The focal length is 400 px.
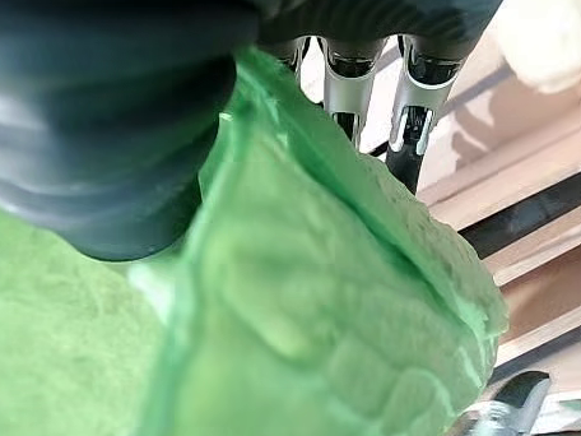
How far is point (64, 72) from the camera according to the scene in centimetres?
4.8

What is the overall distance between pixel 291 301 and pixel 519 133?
1.382 ft

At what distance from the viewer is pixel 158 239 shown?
0.276 ft

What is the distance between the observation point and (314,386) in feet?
0.305

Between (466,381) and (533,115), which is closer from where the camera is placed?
(466,381)

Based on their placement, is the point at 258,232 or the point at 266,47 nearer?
the point at 258,232

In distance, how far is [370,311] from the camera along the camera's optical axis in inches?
4.07

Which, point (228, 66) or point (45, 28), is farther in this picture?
point (228, 66)

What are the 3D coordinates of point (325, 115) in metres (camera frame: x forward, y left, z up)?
(0.113, -0.010, 0.027)

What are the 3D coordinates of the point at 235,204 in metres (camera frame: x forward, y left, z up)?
(0.099, 0.013, 0.003)

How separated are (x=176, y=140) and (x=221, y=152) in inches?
1.65

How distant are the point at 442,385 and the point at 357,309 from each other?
0.042m

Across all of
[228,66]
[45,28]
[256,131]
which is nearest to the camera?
[45,28]

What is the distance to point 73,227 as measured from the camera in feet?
0.218

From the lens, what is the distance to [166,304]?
0.093m

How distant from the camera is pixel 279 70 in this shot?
108 millimetres

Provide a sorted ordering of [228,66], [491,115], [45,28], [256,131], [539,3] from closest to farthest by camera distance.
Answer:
1. [45,28]
2. [228,66]
3. [256,131]
4. [539,3]
5. [491,115]

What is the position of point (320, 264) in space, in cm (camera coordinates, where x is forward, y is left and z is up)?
(10.0, -0.8, -1.2)

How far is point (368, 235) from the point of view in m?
0.110

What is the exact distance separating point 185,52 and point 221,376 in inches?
2.53

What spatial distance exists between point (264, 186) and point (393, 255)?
42mm

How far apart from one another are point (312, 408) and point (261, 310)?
0.088ft

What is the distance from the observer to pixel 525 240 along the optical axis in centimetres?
35.1
